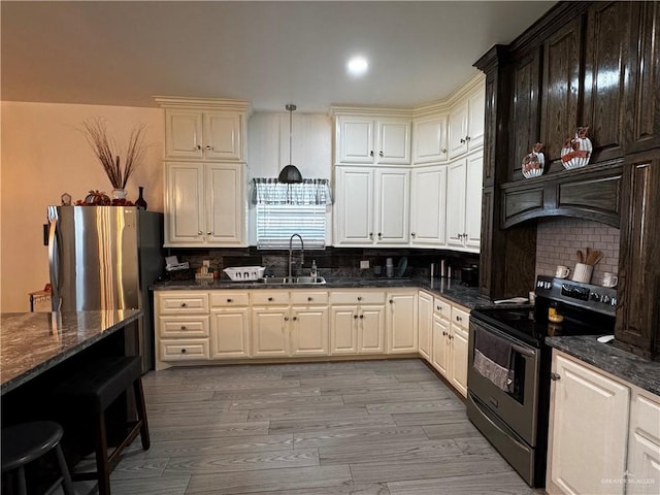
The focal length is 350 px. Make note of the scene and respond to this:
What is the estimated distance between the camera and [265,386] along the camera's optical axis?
324 cm

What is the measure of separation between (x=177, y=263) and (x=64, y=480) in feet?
8.74

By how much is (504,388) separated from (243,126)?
337cm

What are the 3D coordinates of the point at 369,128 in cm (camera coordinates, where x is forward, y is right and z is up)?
(395, 44, 133)

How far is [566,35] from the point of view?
2.19 meters

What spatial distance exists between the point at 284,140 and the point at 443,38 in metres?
2.15

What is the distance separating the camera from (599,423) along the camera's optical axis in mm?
1553

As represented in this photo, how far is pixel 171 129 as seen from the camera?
146 inches

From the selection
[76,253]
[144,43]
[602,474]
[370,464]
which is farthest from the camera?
[76,253]

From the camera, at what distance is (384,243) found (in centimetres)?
406

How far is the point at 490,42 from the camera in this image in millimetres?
2604

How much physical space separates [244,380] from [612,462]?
2772 mm

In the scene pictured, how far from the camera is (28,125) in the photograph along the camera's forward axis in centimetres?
381

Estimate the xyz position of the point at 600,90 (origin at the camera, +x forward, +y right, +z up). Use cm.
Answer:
(194, 148, 86)

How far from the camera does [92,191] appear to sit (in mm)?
3719

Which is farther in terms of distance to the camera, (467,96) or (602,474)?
(467,96)

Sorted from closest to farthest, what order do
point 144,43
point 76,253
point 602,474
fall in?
point 602,474, point 144,43, point 76,253

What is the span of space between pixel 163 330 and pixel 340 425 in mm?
2060

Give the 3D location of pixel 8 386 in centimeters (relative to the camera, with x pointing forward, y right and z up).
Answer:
(125, -113, -49)

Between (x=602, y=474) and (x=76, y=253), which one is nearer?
(x=602, y=474)

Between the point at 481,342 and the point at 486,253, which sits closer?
the point at 481,342

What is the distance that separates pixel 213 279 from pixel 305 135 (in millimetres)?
1987

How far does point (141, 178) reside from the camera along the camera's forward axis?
3.99 m
